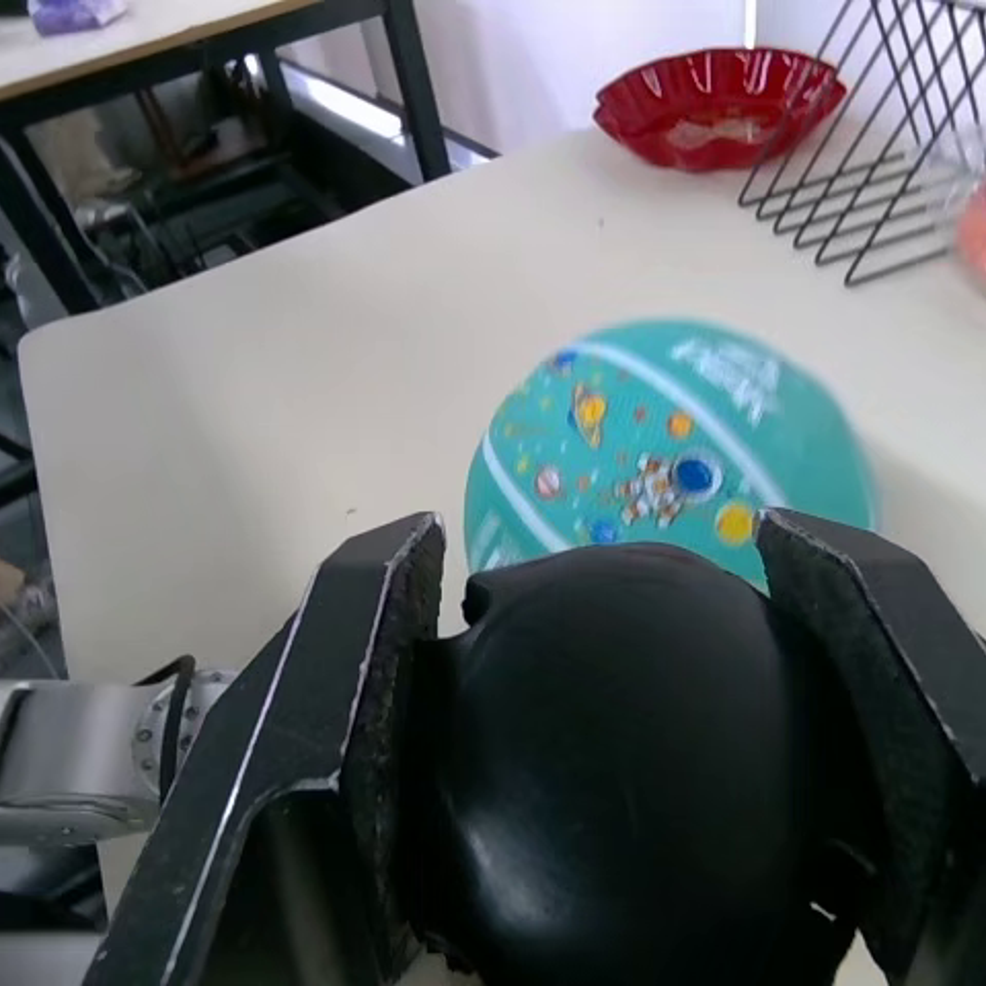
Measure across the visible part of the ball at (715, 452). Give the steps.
True span ≈ 14.4 cm
Endpoints: (481, 439), (865, 461)
Apparent span = sqrt((865 - 481)^2 + (461 - 439)^2) = 385 px
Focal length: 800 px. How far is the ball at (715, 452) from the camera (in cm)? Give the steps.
Distance = focal length * true span / apparent span = 800 * 14.4 / 385 = 29.9 cm
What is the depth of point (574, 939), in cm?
5.9
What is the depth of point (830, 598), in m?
0.076
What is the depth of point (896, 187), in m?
0.643
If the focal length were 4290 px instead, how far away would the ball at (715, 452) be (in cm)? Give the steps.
Distance = focal length * true span / apparent span = 4290 * 14.4 / 385 = 160.5 cm
